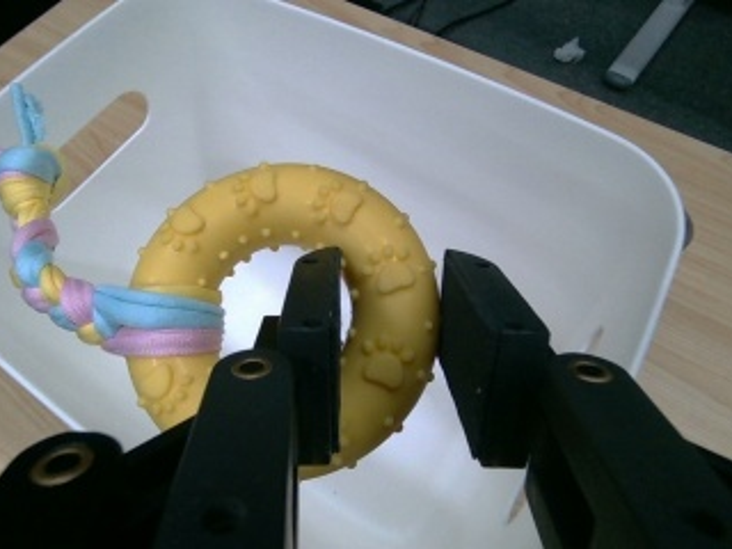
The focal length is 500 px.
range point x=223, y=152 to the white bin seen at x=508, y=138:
19 centimeters
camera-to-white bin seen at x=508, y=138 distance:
21 centimeters
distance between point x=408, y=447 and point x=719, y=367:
19 centimeters
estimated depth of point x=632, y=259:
19 centimeters
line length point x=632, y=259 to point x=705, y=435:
15 centimeters
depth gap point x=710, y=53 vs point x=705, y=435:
105 centimeters
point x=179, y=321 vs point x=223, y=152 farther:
point x=223, y=152
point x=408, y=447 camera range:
28 centimeters
